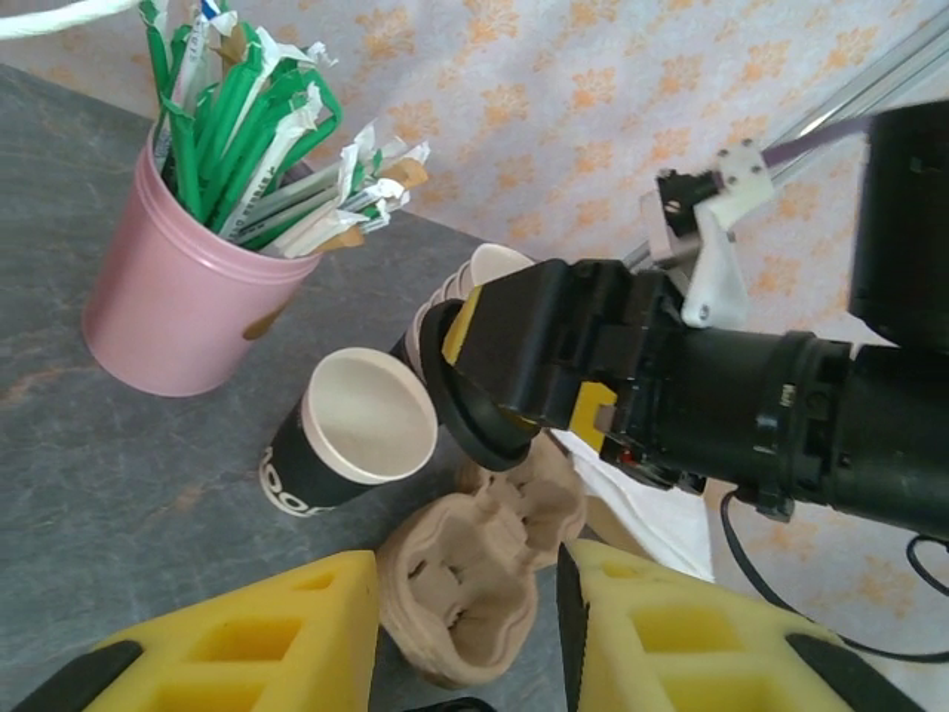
<question>Using camera axes x right, y down, z forward, what displacement in cm would take the gripper's fingertips to the takeout coffee cup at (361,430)?</question>
<answer>(-6.4, 0.9, 25.3)</answer>
<question>What are the components, in cm, of the vector that starts at the fingertips and ends at the brown pulp cup carrier? Use camera axes x right, y down, z forward.</question>
<answer>(-0.6, 11.3, 32.6)</answer>
